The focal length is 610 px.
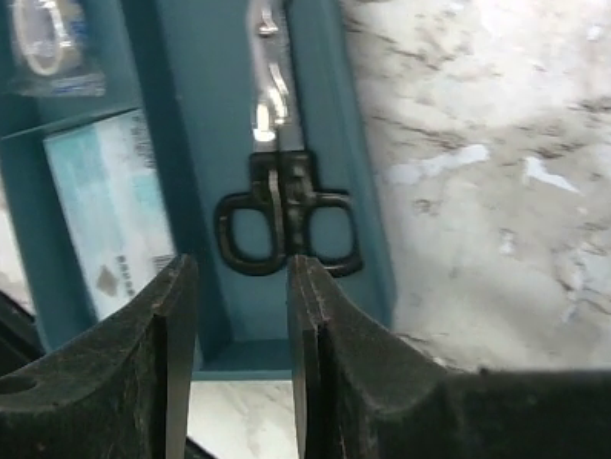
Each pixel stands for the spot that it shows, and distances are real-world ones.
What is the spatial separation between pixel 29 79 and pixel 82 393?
0.209 metres

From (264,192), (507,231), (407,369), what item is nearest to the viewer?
(407,369)

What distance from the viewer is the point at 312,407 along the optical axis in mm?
96

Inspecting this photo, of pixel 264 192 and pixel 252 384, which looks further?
pixel 252 384

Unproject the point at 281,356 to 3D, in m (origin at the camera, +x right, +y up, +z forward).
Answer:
(-0.009, -0.047, 0.229)

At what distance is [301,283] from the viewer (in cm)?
12.2

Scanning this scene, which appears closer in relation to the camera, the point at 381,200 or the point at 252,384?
the point at 381,200

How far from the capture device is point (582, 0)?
180 millimetres

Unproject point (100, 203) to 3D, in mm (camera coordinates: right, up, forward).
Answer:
(-88, 11, 255)

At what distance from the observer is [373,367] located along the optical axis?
0.082 m

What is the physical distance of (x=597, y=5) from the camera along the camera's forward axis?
0.179 meters

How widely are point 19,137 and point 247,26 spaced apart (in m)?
0.112

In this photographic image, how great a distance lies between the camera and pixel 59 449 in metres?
0.049

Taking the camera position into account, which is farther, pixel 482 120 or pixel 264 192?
pixel 264 192

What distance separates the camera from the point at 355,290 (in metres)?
0.225

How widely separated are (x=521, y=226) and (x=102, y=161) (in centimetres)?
16.6

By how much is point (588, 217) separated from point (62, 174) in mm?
207

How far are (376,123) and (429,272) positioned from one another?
55mm

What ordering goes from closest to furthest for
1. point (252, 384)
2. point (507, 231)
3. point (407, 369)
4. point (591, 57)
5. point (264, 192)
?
point (407, 369) → point (591, 57) → point (507, 231) → point (264, 192) → point (252, 384)

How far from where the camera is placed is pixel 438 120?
203mm

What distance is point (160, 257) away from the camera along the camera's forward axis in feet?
0.818

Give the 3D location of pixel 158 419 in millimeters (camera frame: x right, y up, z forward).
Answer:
(-23, -29, 94)

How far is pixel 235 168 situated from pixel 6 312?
0.156 metres
